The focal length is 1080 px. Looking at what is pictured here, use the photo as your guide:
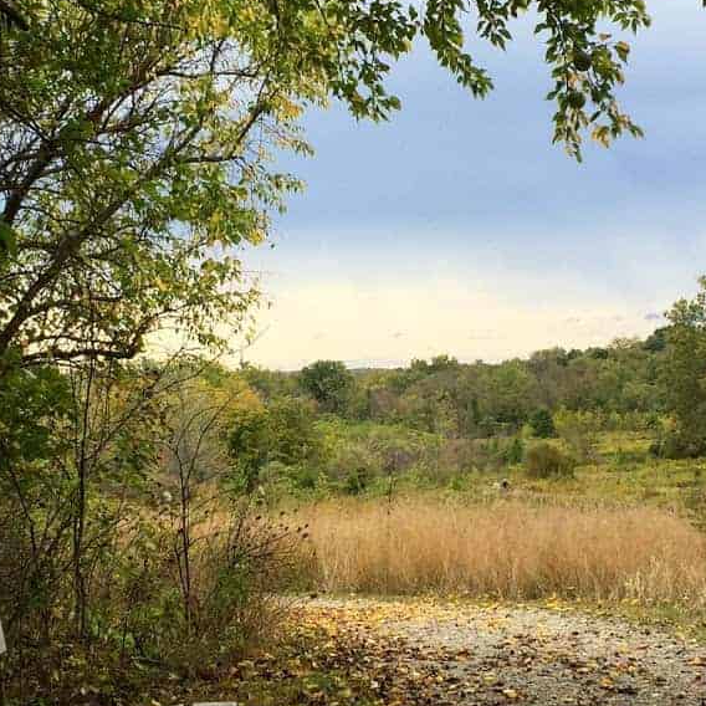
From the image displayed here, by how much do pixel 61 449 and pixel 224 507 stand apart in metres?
2.20

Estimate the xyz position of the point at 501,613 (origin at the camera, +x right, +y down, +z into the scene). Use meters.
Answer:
(1.26, 2.22, 9.36)

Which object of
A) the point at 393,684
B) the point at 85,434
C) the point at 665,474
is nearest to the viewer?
the point at 85,434

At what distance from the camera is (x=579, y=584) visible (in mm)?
10453

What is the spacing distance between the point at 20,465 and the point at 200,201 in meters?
3.15

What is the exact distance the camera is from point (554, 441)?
35.0m

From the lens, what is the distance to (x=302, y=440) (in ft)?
65.3

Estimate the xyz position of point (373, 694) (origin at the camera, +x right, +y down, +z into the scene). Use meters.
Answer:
(0.11, 1.93, 6.17)

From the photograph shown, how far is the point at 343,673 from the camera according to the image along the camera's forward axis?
663 cm

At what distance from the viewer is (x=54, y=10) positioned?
6286 mm

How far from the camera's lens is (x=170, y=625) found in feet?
21.1

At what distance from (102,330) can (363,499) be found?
37.3ft

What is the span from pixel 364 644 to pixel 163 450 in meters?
2.17

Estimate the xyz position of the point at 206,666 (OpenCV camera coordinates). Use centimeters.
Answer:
(-84, 179, 618)

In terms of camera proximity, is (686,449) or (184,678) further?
(686,449)

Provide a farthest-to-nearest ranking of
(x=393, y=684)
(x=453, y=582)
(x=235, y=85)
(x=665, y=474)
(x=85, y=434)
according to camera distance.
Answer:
(x=665, y=474) > (x=453, y=582) > (x=235, y=85) > (x=393, y=684) > (x=85, y=434)

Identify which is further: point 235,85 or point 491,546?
point 491,546

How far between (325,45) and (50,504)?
3.00 m

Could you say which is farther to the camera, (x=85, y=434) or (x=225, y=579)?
(x=225, y=579)

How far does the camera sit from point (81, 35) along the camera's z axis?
5.64 metres

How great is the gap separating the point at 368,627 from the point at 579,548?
3.09 m

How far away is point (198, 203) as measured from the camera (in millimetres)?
7564

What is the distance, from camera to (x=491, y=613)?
9.37 m
